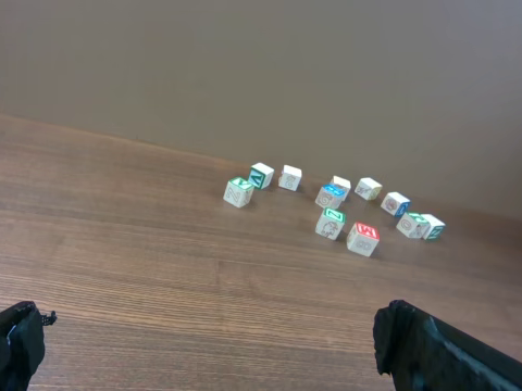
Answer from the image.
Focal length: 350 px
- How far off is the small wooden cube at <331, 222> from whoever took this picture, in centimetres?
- ~48.4cm
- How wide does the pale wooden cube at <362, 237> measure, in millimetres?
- ~39mm
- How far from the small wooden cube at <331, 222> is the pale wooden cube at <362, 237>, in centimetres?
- ~4.5cm
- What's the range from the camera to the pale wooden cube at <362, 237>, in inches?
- ~18.4in
